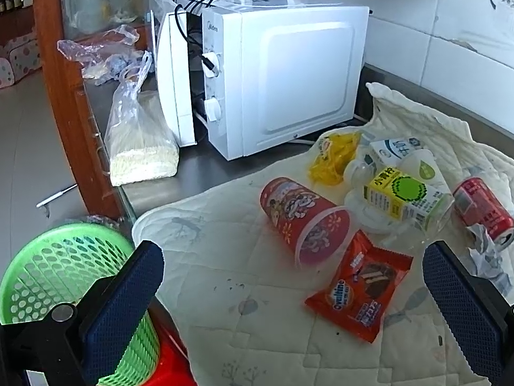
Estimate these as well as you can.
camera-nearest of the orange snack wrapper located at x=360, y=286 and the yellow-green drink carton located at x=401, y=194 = orange snack wrapper
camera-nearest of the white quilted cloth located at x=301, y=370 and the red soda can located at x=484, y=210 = white quilted cloth
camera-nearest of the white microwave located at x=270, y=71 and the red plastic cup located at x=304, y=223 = red plastic cup
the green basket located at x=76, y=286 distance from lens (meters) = 0.481
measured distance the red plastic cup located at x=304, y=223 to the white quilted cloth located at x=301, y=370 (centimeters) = 15.5
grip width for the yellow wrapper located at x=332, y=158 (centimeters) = 5.0
